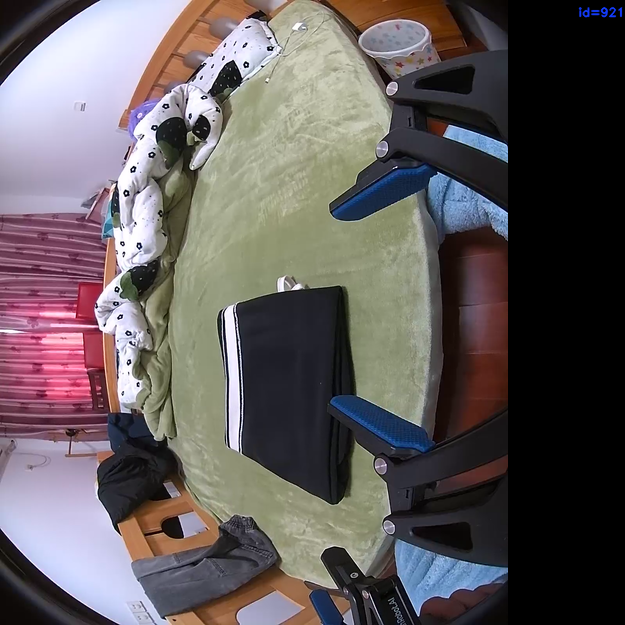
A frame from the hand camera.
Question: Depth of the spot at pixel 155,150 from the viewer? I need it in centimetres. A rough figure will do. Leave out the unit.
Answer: 61

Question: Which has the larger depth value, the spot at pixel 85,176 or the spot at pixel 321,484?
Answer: spot at pixel 85,176

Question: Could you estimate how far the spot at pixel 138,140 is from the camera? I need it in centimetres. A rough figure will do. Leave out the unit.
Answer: 61

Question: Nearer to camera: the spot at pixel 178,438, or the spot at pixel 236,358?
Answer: spot at pixel 236,358

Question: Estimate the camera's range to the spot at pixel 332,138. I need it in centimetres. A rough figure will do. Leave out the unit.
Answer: 32

